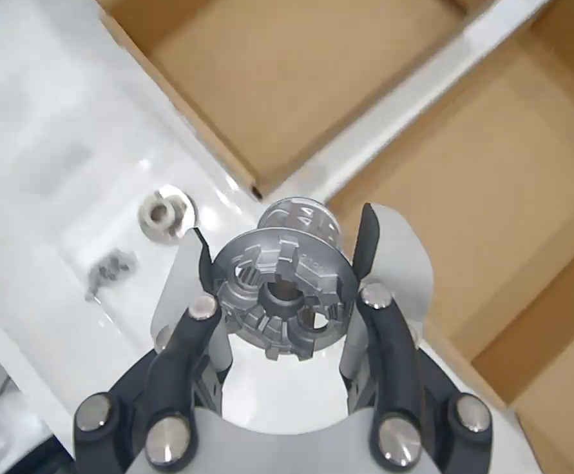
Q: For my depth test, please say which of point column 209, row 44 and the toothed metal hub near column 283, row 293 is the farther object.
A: point column 209, row 44
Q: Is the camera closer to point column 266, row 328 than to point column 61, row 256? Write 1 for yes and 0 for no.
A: 1
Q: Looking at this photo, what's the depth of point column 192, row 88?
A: about 12 inches
